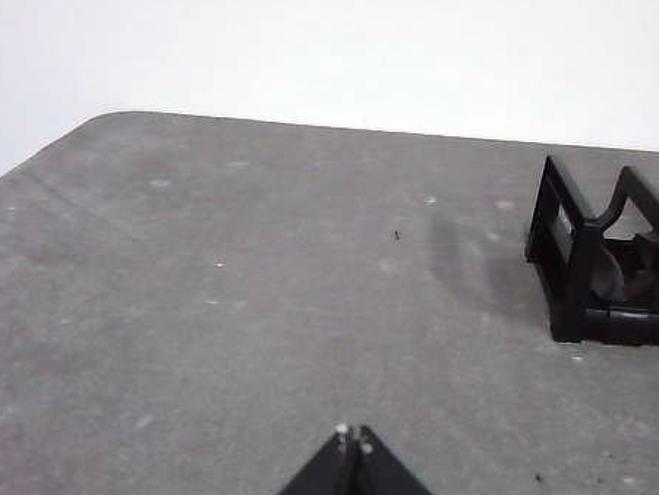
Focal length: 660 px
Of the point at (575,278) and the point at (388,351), the point at (575,278) is higher.
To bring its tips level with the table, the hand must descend 13cm.
